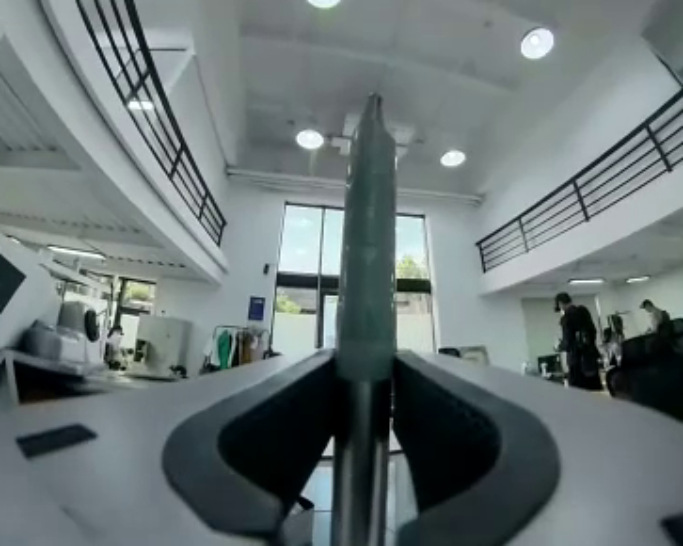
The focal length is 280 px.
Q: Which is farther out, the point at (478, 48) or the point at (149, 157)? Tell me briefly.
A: the point at (478, 48)
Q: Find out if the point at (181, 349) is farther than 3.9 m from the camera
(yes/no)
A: Yes
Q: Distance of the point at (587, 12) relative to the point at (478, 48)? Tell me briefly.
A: 2.15 m or so.
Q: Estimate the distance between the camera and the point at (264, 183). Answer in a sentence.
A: It's 6.29 m away.
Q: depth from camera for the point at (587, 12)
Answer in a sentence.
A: The depth is 2.40 m.
